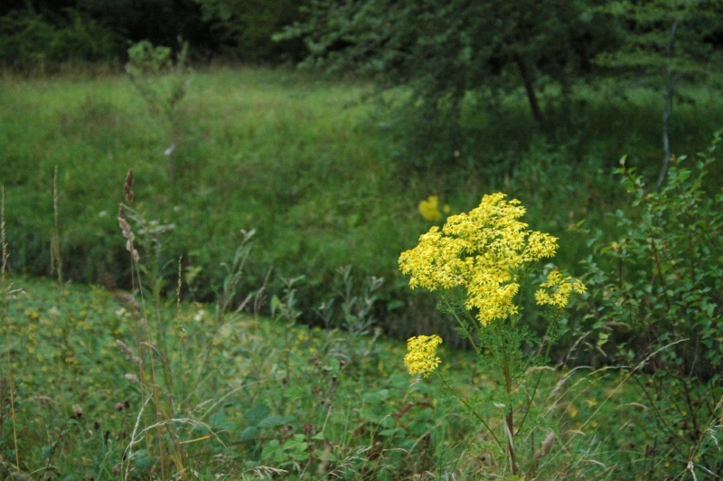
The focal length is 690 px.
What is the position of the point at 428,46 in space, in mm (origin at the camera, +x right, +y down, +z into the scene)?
(706, -2033, 7207)

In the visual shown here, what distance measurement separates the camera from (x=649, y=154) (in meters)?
7.21

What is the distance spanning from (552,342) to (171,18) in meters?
20.3

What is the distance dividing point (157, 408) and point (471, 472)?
3.95ft

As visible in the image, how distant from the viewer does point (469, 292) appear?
2.05 metres

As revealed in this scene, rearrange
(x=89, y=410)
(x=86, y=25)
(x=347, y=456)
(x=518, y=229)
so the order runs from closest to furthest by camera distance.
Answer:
(x=518, y=229)
(x=347, y=456)
(x=89, y=410)
(x=86, y=25)

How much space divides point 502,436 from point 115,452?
150cm

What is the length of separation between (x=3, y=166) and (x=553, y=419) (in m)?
7.52

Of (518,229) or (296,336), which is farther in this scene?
(296,336)

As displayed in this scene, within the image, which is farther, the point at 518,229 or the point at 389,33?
the point at 389,33

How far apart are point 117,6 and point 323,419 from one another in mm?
18348

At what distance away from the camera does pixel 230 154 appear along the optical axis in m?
8.54

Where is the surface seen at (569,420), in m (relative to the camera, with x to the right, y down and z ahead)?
(0.93, 0.80, 3.06)

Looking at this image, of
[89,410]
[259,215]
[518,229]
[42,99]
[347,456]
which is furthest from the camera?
[42,99]

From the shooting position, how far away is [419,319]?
5.23 metres

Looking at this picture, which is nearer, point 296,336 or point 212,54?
point 296,336

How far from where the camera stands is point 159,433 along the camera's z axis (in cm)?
228

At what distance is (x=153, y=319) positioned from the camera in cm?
469

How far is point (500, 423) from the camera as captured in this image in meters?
2.78

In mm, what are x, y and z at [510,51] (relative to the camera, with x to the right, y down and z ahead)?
(1574, -2004, 7273)

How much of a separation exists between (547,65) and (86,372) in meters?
6.14

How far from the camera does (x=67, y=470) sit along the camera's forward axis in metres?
2.68

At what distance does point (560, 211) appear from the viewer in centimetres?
625
